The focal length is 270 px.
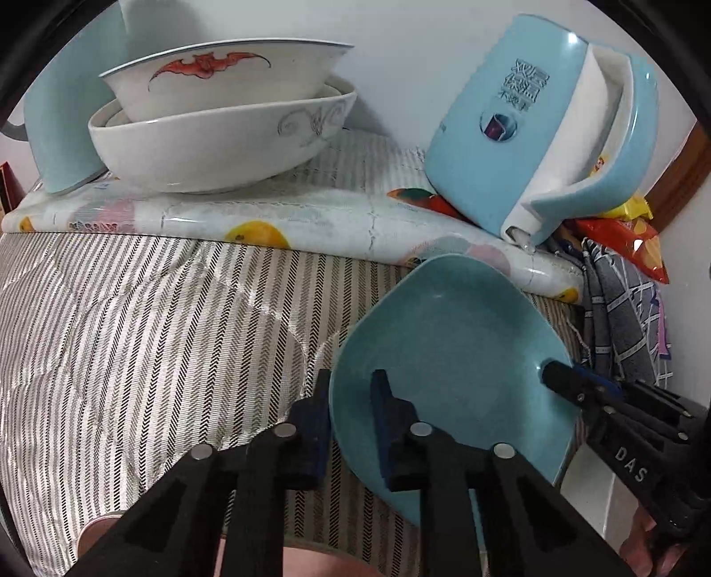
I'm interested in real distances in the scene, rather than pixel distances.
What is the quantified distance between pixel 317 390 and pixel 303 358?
0.109 feet

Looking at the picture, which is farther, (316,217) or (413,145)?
(413,145)

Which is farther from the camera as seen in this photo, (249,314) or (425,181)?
(425,181)

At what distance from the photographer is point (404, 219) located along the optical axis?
15.2 centimetres

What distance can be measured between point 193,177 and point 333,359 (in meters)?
0.119

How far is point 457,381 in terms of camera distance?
0.140 m

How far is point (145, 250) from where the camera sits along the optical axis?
13.2cm

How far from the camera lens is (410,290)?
5.54 inches

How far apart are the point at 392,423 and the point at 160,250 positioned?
0.159 m

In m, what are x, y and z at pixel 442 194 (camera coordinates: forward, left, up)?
(0.204, -0.076, 0.095)

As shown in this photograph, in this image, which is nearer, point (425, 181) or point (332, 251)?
point (332, 251)

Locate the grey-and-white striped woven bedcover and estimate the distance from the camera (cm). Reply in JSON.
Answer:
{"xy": [147, 328], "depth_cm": 11.4}

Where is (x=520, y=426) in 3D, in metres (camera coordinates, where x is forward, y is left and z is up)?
(0.134, -0.105, -0.073)

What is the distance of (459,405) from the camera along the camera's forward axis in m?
0.135

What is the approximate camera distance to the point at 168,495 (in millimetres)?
46

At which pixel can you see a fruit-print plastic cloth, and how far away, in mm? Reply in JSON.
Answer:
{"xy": [284, 218], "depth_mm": 137}

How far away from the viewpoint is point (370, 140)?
243 millimetres

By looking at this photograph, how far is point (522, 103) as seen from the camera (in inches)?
4.52
